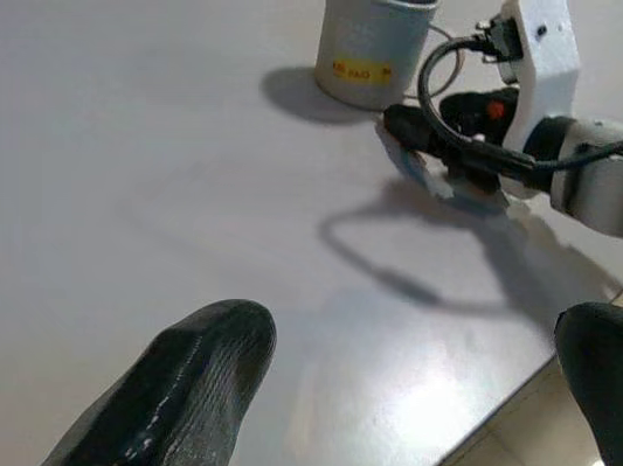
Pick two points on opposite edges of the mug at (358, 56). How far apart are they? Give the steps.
Real size: about 7.3 cm
Edges: (317, 56), (420, 56)
Apparent size = 420 - 317 = 103 px
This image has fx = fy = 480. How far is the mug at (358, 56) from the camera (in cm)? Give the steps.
Depth = focal length * real size / apparent size = 480 * 7.3 / 103 = 34.0 cm
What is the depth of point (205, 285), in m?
0.22
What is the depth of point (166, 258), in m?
0.22
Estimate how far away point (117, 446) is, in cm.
5.6
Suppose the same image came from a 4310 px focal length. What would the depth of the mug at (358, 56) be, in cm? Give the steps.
Depth = focal length * real size / apparent size = 4310 * 7.3 / 103 = 305.5 cm
